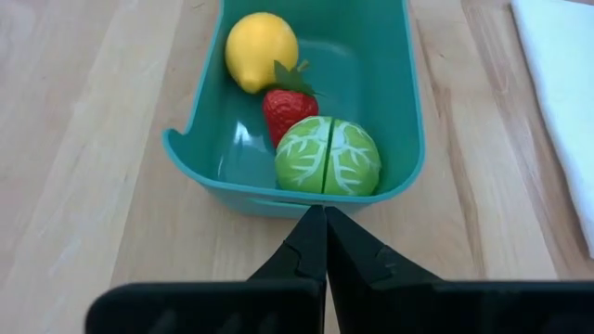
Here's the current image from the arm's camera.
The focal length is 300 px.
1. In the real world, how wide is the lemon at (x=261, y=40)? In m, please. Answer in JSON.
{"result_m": 0.04}
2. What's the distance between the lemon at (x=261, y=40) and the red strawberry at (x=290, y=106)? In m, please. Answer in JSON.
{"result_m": 0.04}
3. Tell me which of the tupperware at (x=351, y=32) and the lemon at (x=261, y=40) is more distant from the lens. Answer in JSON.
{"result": "tupperware"}
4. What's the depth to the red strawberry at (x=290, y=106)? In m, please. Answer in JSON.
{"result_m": 0.16}
